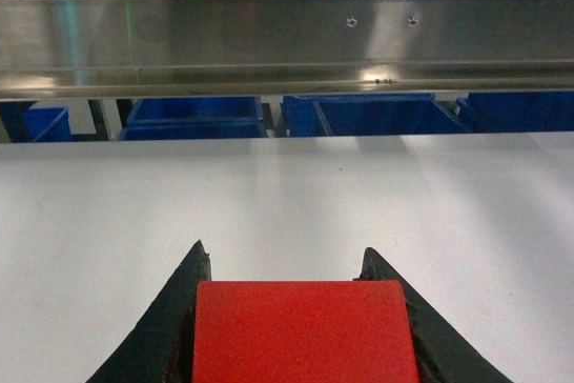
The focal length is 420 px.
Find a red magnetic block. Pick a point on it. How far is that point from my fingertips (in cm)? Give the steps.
Where the fingertips would meet: pixel (283, 259), depth: about 10.1 cm
Red magnetic block: pixel (302, 344), depth: about 6.4 cm
Forward = object depth - fingertip depth = 6.4 - 10.1 = -3.7 cm
Right of the fingertips: about 0.0 cm
Down from the fingertips: about 0.5 cm
Distance = sqrt(forward^2 + right^2 + down^2) = sqrt((-3.7)^2 + 0.0^2 + 0.5^2) = 3.7 cm
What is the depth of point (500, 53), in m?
0.412
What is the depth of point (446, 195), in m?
0.439
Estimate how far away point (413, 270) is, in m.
0.366
